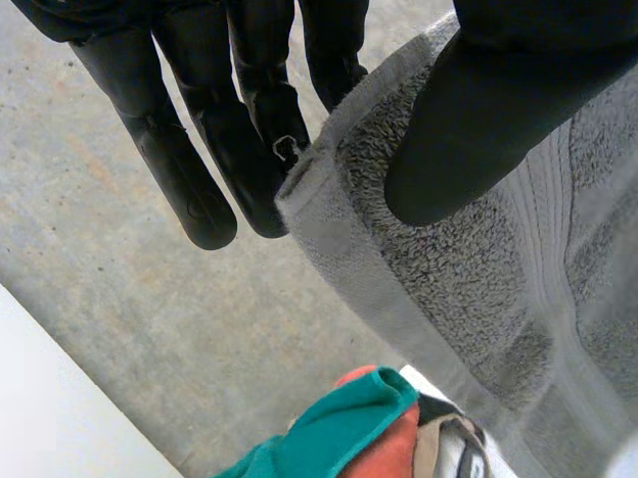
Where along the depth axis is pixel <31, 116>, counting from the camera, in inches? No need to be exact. approximately 24 in
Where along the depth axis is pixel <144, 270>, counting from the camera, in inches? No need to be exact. approximately 26 in
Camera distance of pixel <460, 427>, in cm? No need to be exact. approximately 43 cm
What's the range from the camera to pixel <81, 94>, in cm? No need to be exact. approximately 63 cm
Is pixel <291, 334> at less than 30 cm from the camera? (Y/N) N
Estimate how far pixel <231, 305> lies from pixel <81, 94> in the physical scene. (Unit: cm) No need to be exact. approximately 41 cm
